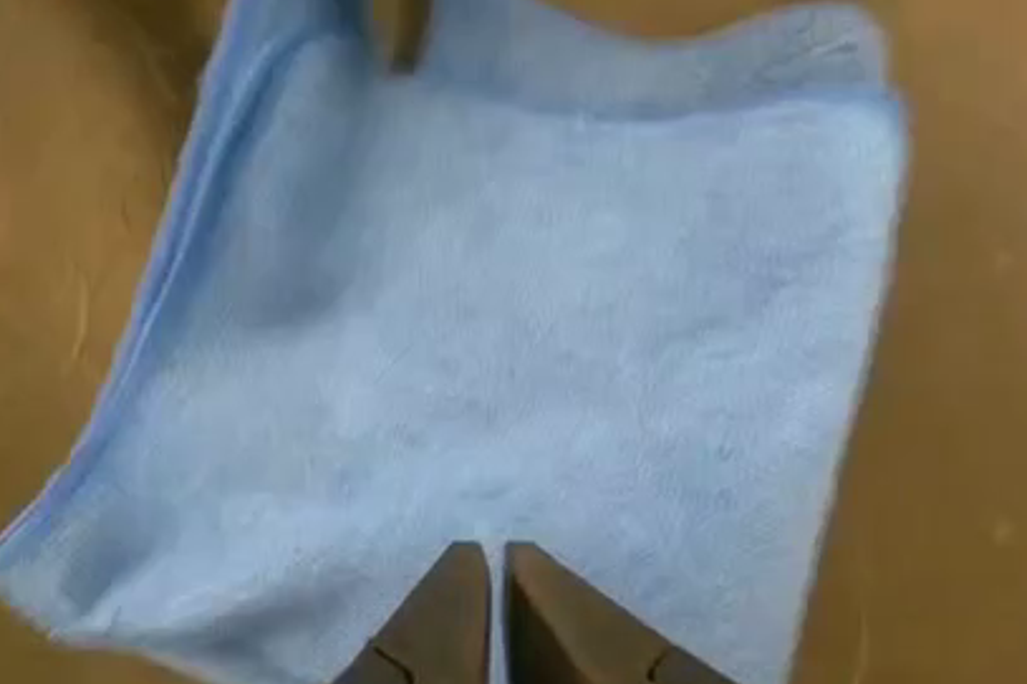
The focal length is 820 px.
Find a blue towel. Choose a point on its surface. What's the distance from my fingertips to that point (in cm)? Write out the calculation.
Where the fingertips would meet: pixel (495, 584), depth ≈ 11.0 cm
Blue towel: pixel (510, 286), depth ≈ 15.4 cm
Forward = object depth - fingertip depth = 15.4 - 11.0 = 4.4 cm
Right of the fingertips ≈ 0.7 cm
Down from the fingertips ≈ -4.8 cm
Total distance = sqrt(forward^2 + right^2 + down^2) = sqrt(4.4^2 + 0.7^2 + (-4.8)^2) = 6.5 cm
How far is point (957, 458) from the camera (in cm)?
13.5
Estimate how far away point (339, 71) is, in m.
0.175
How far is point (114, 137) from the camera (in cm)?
20.8
